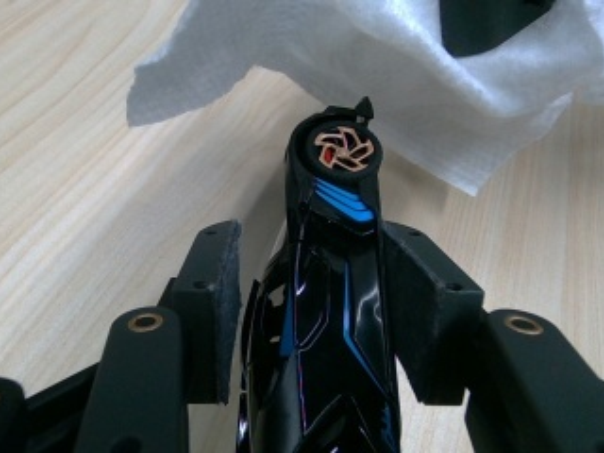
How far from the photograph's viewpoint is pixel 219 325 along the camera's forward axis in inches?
2.90

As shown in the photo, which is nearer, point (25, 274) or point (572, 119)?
point (25, 274)

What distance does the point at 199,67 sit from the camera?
0.404 ft

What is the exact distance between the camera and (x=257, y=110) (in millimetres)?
207

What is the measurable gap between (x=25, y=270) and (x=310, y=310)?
12.4 cm

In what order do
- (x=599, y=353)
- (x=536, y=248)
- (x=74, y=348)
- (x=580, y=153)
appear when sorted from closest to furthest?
(x=74, y=348)
(x=599, y=353)
(x=536, y=248)
(x=580, y=153)

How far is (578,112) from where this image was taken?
0.826ft

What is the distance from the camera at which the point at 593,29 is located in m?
0.094

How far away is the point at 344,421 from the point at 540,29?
0.101 metres

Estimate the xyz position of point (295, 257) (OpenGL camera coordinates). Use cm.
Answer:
(-0.2, -0.6, -8.2)

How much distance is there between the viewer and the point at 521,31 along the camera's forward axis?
10.5 cm

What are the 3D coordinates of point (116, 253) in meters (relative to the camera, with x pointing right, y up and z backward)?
(-0.073, -0.011, -0.155)

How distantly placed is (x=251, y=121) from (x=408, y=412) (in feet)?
0.474

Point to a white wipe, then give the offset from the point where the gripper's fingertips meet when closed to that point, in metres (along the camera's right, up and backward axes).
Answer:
(399,76), offset (0.031, 0.058, -0.025)

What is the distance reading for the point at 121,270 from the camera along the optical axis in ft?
0.499

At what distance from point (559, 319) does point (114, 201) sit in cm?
19.2

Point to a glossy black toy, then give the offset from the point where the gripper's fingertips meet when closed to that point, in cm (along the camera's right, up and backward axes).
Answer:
(335, 189), offset (0.6, 1.6, 2.1)

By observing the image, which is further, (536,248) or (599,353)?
(536,248)

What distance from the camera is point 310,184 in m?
0.092
